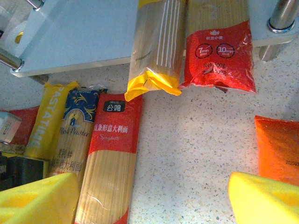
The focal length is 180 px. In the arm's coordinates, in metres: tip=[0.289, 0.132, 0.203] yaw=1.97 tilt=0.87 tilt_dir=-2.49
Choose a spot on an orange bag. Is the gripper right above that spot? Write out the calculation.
Orange bag: pixel (280, 149)
Spot straight below the gripper: (190, 184)
Error right in the image ≈ 0.112 m
Error up in the image ≈ 0.036 m
Image right, in the arm's axes = (cos(yaw), sin(yaw)) = (cos(1.97), sin(1.97)) = (-0.389, 0.921)
Image up, in the arm's axes = (-sin(yaw), cos(yaw)) = (-0.921, -0.389)
Move = error right × image right + error up × image up = 0.112 × (-0.389, 0.921) + 0.036 × (-0.921, -0.389) = (-0.077, 0.089) m
New position = tip + move = (0.289, 0.132) + (-0.077, 0.089) = (0.212, 0.221) m
Distance to move = √((-0.077)² + 0.089²) = 0.118 m
Lined up (within 0.02 m)? 0.118 ≥ 0.02, so no
